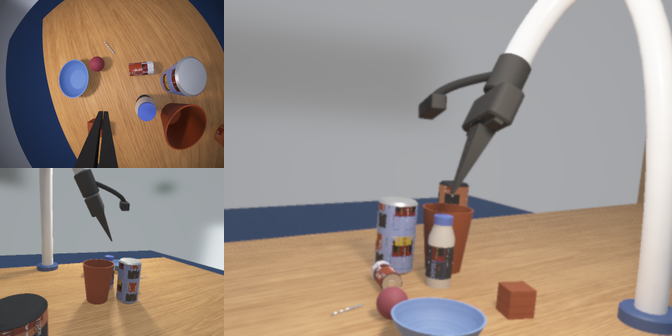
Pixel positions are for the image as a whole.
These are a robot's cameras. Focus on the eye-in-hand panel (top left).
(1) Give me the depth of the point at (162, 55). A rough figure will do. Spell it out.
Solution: Two hundred forty-three millimetres
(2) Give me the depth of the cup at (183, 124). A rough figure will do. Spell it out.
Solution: One hundred eighty-seven millimetres
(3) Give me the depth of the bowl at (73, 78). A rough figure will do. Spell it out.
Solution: Three hundred twelve millimetres
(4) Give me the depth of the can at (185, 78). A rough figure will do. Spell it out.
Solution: One hundred twenty-two millimetres
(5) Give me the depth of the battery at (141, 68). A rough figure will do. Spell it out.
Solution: Two hundred twenty-seven millimetres
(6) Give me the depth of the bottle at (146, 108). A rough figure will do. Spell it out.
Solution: One hundred forty-six millimetres
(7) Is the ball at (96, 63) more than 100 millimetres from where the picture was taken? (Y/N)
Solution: Y
